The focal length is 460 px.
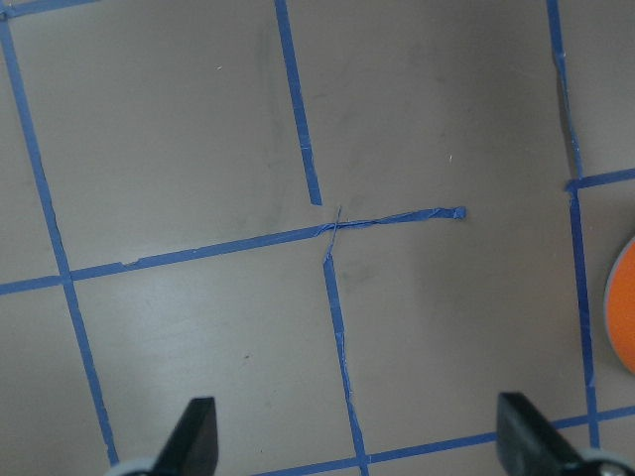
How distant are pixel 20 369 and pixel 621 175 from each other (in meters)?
0.60

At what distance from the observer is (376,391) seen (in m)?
0.45

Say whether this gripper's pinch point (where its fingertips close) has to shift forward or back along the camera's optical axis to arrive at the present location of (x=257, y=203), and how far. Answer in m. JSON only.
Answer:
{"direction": "forward", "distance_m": 0.262}

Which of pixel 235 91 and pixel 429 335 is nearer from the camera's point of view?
pixel 235 91

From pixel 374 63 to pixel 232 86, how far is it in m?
0.13

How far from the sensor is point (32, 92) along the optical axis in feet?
1.33

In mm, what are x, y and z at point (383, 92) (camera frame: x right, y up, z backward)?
(58, 131, -411)

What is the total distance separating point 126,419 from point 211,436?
364 mm

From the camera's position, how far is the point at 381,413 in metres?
0.45

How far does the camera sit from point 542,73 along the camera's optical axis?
41.1 cm

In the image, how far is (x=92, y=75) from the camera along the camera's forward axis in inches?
15.97

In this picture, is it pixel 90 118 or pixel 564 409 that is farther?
pixel 564 409

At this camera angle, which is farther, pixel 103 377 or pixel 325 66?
pixel 103 377

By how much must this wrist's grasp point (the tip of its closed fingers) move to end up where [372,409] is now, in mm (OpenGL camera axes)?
(40, -108, -291)

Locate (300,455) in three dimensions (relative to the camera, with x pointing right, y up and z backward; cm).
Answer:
(-1.8, -21.4, -45.6)

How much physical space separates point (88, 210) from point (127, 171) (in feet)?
0.17

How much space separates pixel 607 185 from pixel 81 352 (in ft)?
1.70

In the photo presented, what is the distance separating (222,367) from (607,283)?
0.37 metres

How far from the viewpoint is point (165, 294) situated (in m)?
0.43

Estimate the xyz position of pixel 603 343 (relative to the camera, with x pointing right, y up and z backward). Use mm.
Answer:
(277, -101, -446)

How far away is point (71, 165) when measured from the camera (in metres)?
0.42

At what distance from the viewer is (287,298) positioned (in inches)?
17.12

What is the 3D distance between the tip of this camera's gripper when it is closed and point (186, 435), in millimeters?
62

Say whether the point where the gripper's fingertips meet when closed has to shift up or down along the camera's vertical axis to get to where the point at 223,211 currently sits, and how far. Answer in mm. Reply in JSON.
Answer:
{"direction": "up", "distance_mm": 83}

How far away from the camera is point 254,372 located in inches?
17.49
